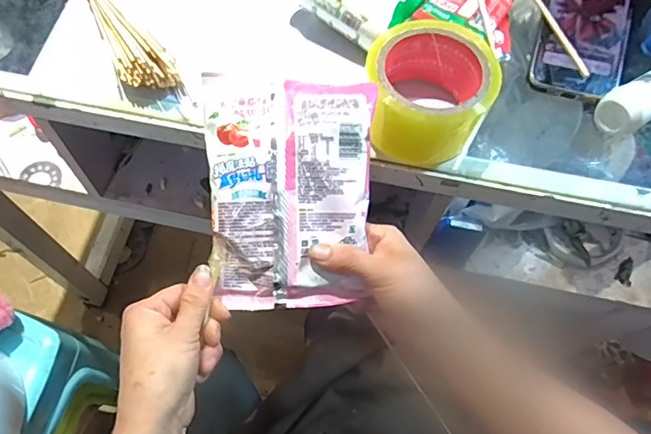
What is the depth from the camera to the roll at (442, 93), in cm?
39.2
